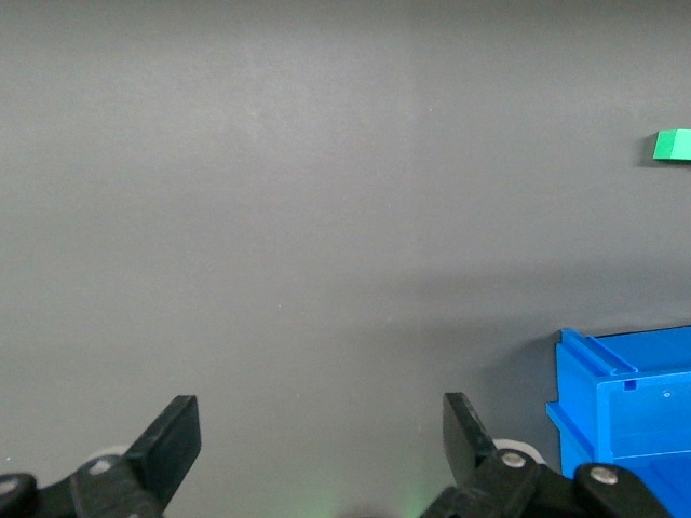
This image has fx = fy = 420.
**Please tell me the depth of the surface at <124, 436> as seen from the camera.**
66.1 centimeters.

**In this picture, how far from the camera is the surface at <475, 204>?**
56.8 centimeters.

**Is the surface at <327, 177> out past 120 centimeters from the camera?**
No.

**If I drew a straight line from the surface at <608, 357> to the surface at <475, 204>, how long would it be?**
25.3 centimeters.

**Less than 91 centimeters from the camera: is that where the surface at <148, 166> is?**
Yes.

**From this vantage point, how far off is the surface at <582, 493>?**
9.4 centimeters.

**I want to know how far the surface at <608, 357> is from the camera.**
51.5 centimeters.

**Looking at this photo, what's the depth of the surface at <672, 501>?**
56.7 centimeters.

